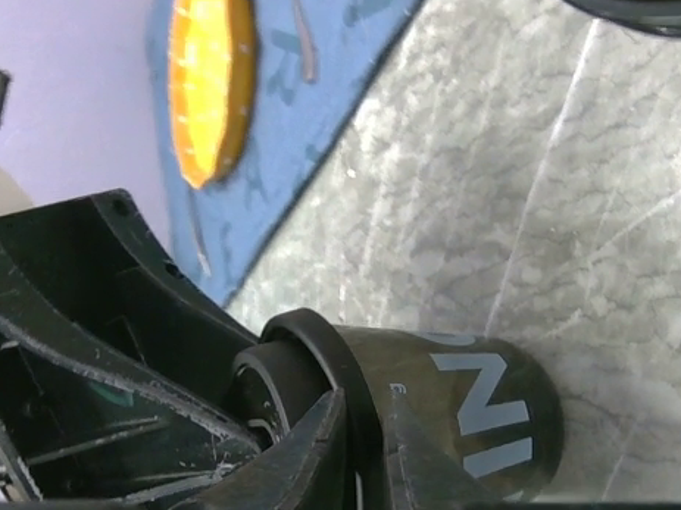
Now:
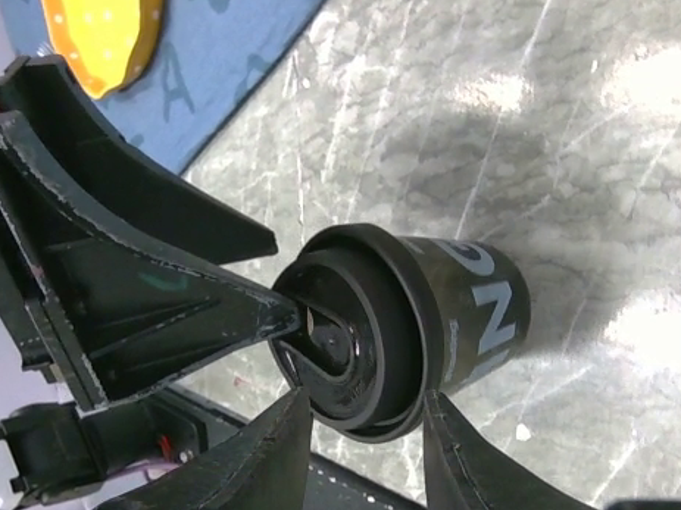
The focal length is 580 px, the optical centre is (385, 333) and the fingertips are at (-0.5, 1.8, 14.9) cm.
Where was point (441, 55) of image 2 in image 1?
[469, 138]
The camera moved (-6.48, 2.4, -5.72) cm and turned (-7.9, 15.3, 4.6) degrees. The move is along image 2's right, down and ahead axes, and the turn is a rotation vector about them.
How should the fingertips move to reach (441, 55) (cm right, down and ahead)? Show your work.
Match in image 1: (469, 138)
Lens distortion: small
With the camera's turn undone = (469, 138) rotated by (7.9, -15.3, -4.6) degrees = (293, 43)
Shift in x = 293 − 441 = -148 px
Pixels from centre = 293 − 385 = -92 px
Depth = (focal length × move right − pixels from centre × move ahead) ÷ shift = (580 × (-6.48) − (-92) × (-5.72)) ÷ (-148) = (-3758.4 − 526.24) ÷ (-148) = -4284.64 ÷ (-148) = 29.0 cm
Right of the camera = (x − centre x) × depth ÷ focal length = (441 − 385) × 29.0 ÷ 580 = 2.8 cm
Down from the camera = (y − centre y) × depth ÷ focal length = (55 − 333) × 29.0 ÷ 580 = -13.9 cm
From the fingertips = (right, down, depth) − fingertips = (2.8, -13.9, 29.0) − (-0.5, 1.8, 14.9) = (3.3, -15.7, 14.1) cm
Between the fingers? no
